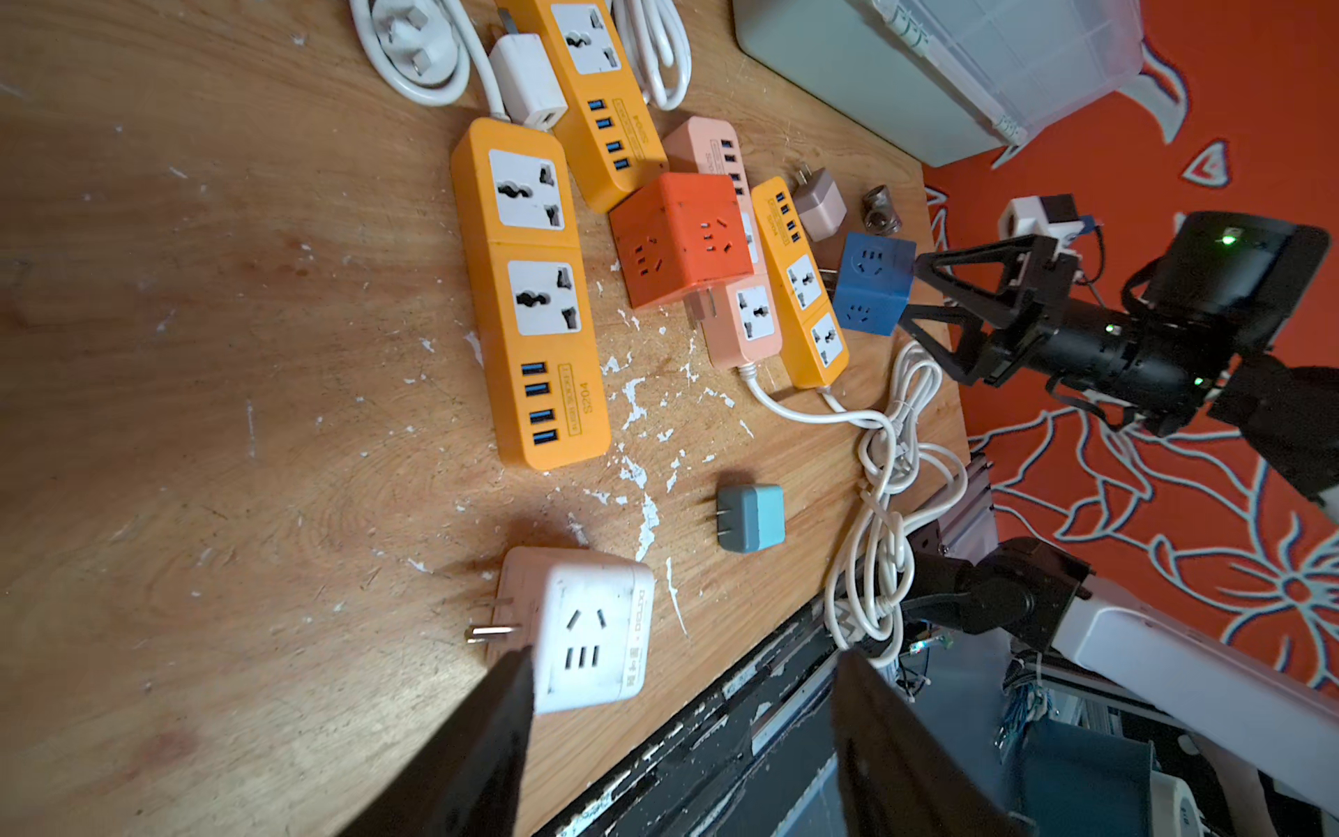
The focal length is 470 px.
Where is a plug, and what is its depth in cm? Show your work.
Location: (574, 597)
Opposite edges: (490, 625), (648, 639)
Span in the image = √((648 - 490)² + (639 - 625)²) = 159 px
Real span ≈ 7.4 cm
Depth = focal length · real span / span in the image = 470 · 7.4 / 159 = 21.9 cm
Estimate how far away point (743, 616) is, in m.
0.345
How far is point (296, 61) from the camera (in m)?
0.199
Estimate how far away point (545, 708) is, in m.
0.189
